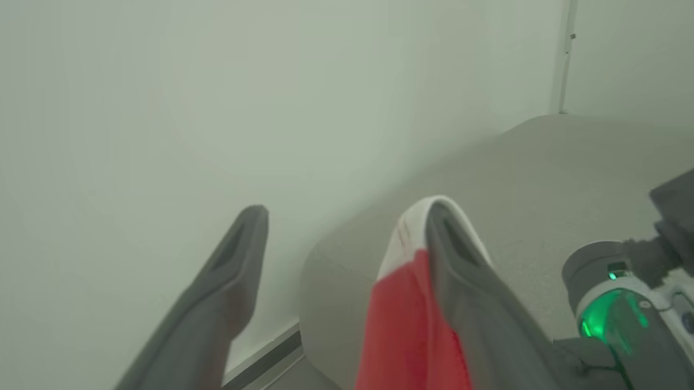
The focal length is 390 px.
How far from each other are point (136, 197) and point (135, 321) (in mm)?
206

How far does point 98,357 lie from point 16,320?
0.451 ft

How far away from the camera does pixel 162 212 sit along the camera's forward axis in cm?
59.9

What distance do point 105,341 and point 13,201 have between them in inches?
10.03

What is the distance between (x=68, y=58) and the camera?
0.456 metres

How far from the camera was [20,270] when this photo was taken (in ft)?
1.578

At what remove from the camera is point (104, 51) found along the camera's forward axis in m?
0.480

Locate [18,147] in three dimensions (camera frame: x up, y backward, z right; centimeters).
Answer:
(5.6, -44.7, -38.6)

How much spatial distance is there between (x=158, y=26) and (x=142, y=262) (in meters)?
0.347

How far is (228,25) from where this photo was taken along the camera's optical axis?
0.583 meters

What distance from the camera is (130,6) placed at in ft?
1.592

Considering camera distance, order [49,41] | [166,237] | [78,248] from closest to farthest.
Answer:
[49,41]
[78,248]
[166,237]

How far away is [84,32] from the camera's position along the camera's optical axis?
0.459 meters

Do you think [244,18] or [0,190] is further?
[244,18]

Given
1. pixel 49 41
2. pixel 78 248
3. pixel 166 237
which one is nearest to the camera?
pixel 49 41

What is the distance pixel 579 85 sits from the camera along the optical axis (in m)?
1.042

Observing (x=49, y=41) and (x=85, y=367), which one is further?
(x=85, y=367)

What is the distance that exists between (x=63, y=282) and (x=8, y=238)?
0.307 feet

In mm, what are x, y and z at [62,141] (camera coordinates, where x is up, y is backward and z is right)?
(66, -478, -354)

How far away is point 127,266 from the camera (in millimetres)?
582

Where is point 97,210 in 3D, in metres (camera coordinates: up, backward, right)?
(-0.022, -0.530, -0.342)

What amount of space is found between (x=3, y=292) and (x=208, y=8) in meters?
0.462

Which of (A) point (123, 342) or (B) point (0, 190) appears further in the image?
(A) point (123, 342)
